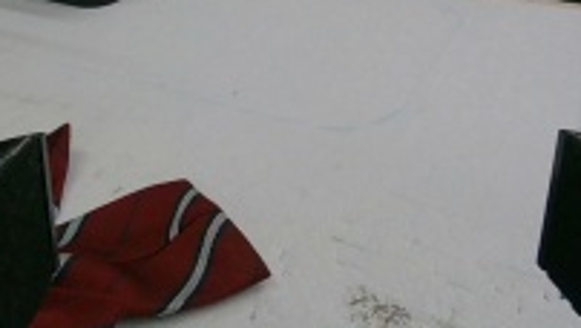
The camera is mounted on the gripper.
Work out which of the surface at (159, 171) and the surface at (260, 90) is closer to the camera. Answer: The surface at (159, 171).
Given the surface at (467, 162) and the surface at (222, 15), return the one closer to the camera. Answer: The surface at (467, 162).
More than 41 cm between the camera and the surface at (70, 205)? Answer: No.
